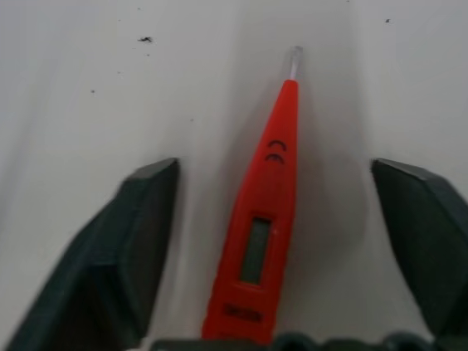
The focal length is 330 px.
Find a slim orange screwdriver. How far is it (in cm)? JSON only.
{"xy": [266, 211], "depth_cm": 8.4}
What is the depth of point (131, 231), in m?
0.07
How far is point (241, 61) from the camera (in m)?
0.12
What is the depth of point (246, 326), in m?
0.08
